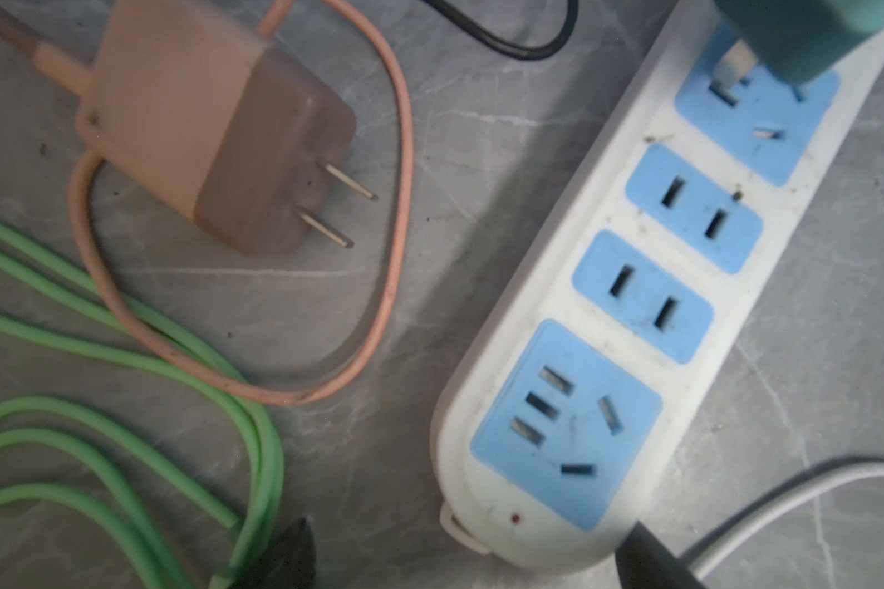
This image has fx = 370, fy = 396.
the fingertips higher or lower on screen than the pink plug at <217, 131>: lower
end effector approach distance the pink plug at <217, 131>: 27 mm
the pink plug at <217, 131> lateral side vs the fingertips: left
